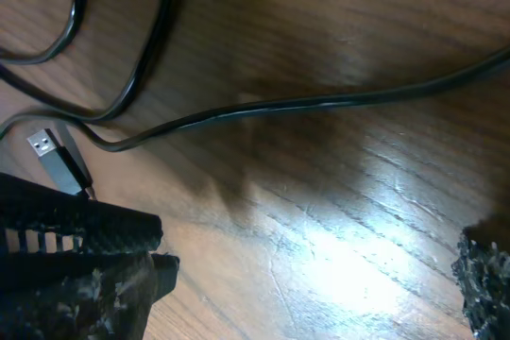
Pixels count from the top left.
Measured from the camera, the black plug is 171 millimetres away.
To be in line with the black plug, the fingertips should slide 135 millimetres to the left.
